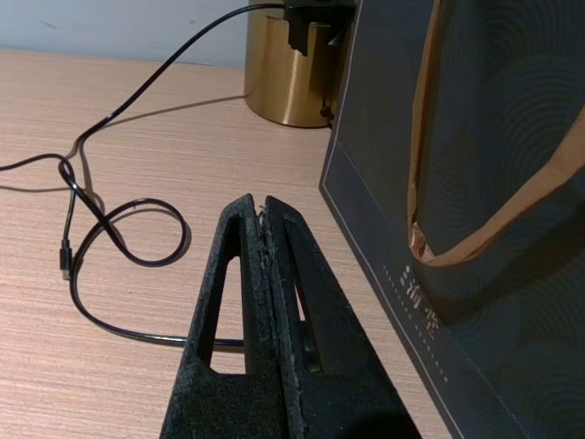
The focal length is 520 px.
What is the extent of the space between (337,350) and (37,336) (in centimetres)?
29.3

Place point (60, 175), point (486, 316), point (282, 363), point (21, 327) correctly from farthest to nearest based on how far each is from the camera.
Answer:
point (60, 175) > point (21, 327) > point (486, 316) > point (282, 363)

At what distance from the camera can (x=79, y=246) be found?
378mm

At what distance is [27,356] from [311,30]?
1.148 feet

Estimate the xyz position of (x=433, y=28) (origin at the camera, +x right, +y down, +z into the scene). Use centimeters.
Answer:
(6.1, -8.4, 24.5)

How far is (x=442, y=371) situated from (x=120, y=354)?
0.638ft

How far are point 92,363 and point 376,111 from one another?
0.781 ft

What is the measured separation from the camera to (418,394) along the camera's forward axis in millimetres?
336

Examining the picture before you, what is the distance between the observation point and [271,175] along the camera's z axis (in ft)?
1.523

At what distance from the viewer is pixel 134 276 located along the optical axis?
364 mm

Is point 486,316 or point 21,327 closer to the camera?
point 486,316

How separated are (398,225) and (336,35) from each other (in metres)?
0.216

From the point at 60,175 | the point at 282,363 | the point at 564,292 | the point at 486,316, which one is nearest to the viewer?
the point at 282,363

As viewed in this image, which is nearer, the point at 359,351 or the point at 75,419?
the point at 359,351

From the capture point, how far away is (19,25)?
22.71 inches

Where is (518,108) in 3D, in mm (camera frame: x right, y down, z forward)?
(91, -46, 233)

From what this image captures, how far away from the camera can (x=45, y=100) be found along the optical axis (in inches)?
20.38

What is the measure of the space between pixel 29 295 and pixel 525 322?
0.979 feet

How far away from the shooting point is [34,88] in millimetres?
531

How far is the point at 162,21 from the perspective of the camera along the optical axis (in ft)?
1.908

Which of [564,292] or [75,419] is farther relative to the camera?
[75,419]

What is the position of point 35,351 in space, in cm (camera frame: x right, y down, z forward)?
(-16.3, 8.4, 30.9)

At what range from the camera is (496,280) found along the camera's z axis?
0.261 m
